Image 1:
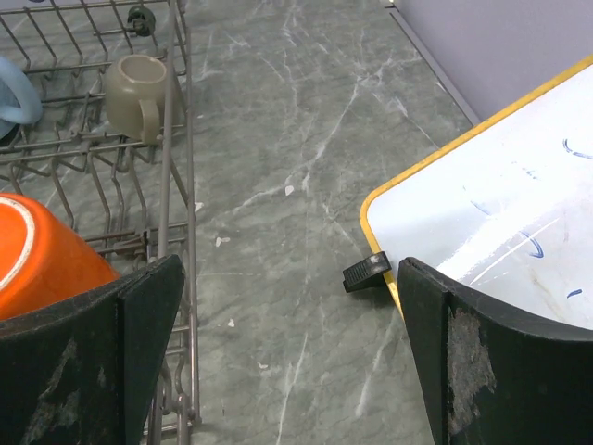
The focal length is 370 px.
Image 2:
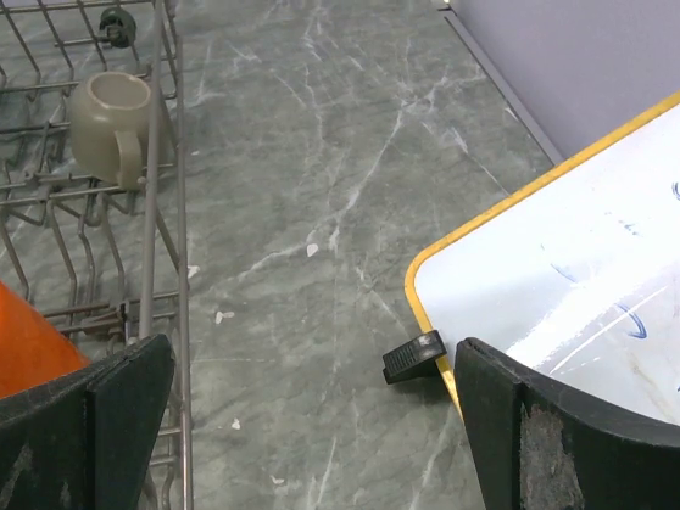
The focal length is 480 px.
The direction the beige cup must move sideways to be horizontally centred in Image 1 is right.
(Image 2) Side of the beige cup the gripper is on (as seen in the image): right
